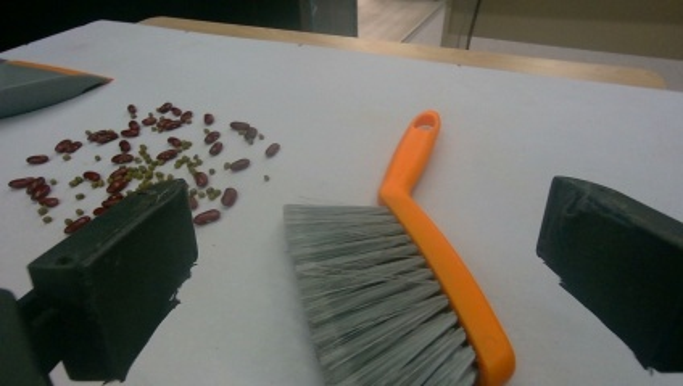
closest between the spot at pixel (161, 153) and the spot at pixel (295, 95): the spot at pixel (161, 153)
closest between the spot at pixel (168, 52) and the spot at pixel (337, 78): the spot at pixel (337, 78)
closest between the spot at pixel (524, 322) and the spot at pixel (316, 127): the spot at pixel (524, 322)
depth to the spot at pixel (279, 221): 220 mm
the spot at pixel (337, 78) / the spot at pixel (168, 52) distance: 251 mm
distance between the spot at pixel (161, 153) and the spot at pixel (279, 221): 128 mm
